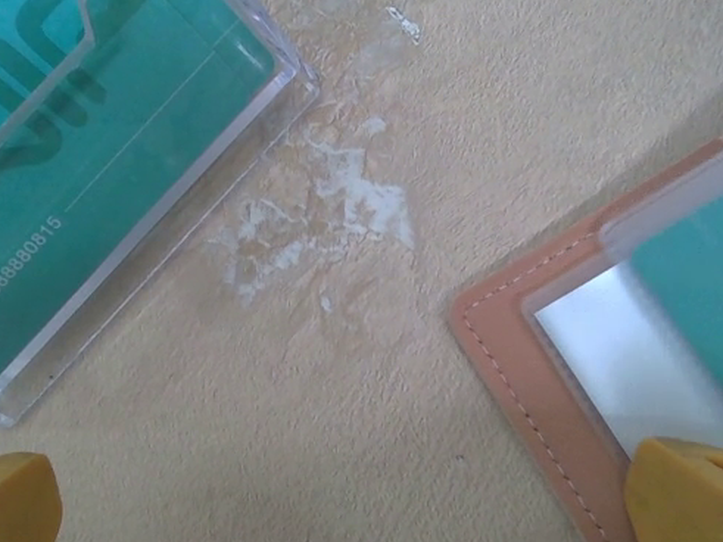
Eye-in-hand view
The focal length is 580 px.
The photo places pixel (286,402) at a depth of 11.4 cm.
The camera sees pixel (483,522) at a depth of 10.3 cm.
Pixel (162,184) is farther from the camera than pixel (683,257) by 2.0 cm.
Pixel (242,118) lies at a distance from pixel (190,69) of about 1.5 cm.
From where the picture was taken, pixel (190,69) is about 11.1 cm away.
